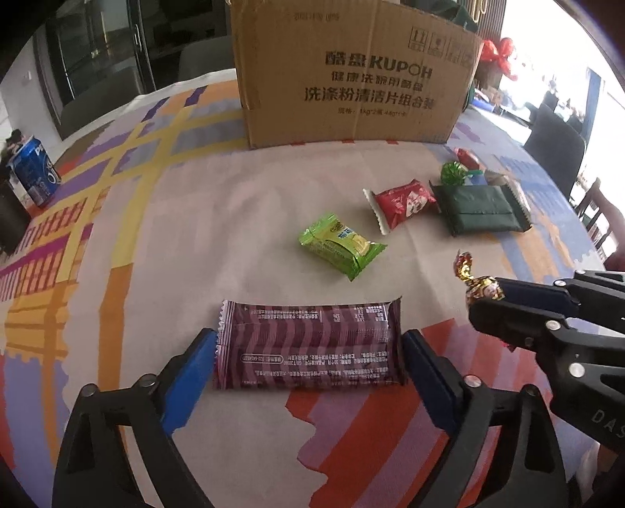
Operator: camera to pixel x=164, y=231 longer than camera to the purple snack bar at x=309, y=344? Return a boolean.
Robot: true
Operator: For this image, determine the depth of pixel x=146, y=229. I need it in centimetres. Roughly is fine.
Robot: Around 15 cm.
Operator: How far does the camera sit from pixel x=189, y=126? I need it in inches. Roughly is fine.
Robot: Estimated at 10 in.
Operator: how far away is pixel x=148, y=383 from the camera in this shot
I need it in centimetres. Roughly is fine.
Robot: 6 cm.
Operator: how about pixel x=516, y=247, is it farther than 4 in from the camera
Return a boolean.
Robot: true
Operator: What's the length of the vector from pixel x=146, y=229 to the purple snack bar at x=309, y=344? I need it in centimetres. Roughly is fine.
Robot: Close to 15 cm.
